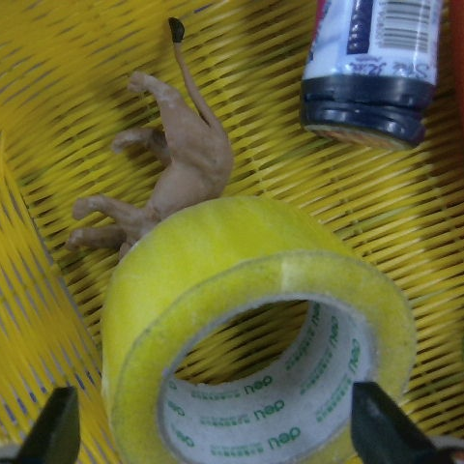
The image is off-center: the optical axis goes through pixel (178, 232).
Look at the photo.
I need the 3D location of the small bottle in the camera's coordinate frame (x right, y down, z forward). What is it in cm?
6.8, -5.4, 16.0
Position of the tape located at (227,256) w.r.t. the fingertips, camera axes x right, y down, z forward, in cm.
0.3, -5.0, -2.2
